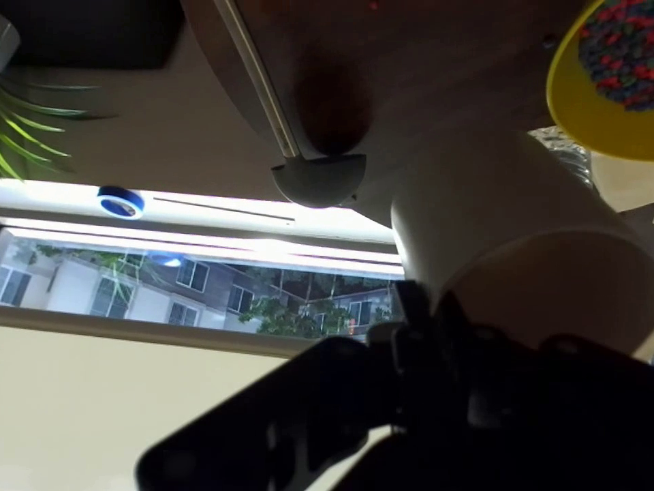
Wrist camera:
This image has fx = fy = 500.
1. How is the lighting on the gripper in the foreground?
Very dark and backlit.
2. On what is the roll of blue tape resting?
The roll of blue tape is resting on the bright windowsill.
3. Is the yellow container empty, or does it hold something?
The yellow container holds many small red and dark pieces.
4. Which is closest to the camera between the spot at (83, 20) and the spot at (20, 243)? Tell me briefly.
Closer: the spot at (83, 20)
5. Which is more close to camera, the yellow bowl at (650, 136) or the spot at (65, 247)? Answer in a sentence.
The yellow bowl at (650, 136) is the nearer one.
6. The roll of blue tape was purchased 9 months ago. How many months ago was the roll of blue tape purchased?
The roll of blue tape was purchased 9 months ago.
